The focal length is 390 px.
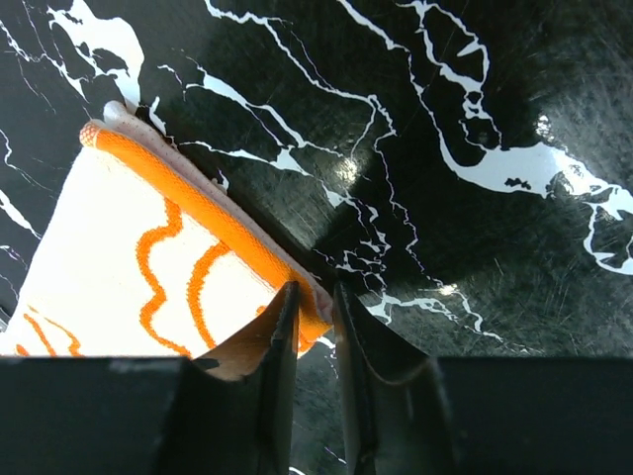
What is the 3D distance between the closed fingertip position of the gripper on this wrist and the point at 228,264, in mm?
37

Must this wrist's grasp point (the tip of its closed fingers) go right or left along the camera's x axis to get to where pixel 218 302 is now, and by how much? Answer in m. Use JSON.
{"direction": "left", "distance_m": 0.043}

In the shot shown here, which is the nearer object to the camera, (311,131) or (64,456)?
(64,456)

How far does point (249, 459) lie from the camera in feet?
0.23

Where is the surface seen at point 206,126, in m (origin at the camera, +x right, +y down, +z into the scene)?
(-0.040, -0.040, 0.135)

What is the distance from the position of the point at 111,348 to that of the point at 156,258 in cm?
9.5

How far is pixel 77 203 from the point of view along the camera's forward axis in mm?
168

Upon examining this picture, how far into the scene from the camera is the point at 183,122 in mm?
138

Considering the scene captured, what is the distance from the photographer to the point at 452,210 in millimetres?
119

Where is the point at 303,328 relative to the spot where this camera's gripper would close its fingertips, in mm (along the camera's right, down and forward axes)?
(-5, 15, 6)

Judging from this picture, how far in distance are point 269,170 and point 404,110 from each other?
50 mm

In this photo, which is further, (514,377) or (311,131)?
(311,131)

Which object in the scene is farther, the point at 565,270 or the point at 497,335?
the point at 497,335

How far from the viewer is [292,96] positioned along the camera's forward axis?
0.12m

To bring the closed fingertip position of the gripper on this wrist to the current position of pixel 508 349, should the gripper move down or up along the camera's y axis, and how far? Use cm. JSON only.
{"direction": "down", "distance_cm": 1.9}

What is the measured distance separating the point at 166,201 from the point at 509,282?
126 millimetres

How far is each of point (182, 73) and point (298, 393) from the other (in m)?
0.15

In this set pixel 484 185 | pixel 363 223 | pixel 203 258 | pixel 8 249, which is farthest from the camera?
pixel 8 249

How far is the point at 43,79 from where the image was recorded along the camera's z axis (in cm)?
15.1

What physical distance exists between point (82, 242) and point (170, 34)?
110mm

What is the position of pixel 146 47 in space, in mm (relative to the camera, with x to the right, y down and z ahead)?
(-58, -64, 128)

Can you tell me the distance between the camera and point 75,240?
18.2cm

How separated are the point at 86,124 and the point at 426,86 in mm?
121

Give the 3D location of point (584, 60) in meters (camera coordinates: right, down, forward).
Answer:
(0.062, -0.042, 0.090)

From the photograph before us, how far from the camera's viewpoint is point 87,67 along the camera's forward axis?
0.14 metres

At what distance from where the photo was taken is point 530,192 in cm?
10.8

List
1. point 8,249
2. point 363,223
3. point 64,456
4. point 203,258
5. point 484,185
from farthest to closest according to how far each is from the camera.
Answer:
point 8,249
point 203,258
point 363,223
point 484,185
point 64,456
